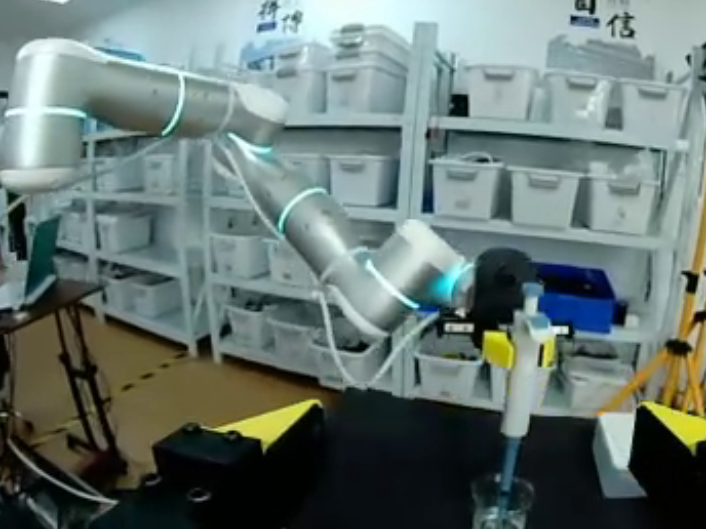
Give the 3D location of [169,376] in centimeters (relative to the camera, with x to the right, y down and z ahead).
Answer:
(-110.6, 62.5, 231.3)

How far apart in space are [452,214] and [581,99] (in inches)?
28.43

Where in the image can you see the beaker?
(499, 517)

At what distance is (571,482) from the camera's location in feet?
1.567

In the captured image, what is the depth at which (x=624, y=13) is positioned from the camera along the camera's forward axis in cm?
168.8

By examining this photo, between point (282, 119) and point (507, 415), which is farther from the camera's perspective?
point (282, 119)

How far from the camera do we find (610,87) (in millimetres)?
1423

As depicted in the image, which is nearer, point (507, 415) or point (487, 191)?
point (507, 415)

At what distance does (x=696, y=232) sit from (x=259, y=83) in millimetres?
2175

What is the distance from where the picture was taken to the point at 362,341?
216.7cm

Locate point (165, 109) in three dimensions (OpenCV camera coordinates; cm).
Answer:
(-28.0, -20.8, 54.9)

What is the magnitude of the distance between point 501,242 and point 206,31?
2.584 metres

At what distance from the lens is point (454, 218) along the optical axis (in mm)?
1730

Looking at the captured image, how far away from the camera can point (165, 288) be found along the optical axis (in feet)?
9.367

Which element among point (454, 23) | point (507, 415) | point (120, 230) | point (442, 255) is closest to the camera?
point (507, 415)

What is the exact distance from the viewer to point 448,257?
0.592m

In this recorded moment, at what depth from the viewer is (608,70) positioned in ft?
5.858

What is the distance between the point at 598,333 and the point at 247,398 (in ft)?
5.601
